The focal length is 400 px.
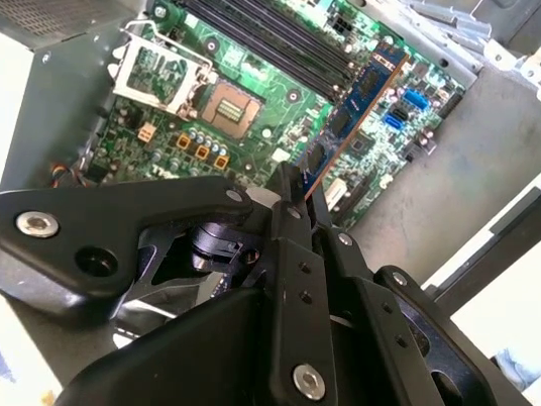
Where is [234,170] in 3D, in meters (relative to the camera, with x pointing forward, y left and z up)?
(0.365, 0.032, 0.030)

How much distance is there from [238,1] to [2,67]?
168mm

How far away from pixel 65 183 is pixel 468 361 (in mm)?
306

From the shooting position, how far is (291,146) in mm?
352

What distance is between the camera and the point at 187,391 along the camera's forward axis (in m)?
0.060

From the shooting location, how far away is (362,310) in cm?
8.8

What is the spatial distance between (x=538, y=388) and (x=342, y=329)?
84.7 cm

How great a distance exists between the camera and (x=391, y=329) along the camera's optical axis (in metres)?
0.083

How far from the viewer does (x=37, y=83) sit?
0.197 meters

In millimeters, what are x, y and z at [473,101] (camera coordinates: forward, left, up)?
(314, -163, 81)

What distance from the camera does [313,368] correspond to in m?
0.066

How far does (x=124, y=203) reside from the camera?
3.38 inches

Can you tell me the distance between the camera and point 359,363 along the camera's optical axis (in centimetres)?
8.0

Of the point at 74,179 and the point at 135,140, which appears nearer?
the point at 74,179

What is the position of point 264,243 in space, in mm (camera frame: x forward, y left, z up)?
(110, 1, -11)

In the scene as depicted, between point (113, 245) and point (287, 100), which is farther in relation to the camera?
point (287, 100)

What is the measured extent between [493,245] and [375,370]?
6.72 inches

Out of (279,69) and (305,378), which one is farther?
(279,69)

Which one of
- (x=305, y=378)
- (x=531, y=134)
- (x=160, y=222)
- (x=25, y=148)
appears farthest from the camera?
(x=531, y=134)

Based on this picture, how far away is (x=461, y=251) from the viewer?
0.221 metres

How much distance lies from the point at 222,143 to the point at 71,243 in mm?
288

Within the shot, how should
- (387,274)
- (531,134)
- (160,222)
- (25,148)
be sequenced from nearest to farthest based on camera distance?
(160,222), (387,274), (25,148), (531,134)
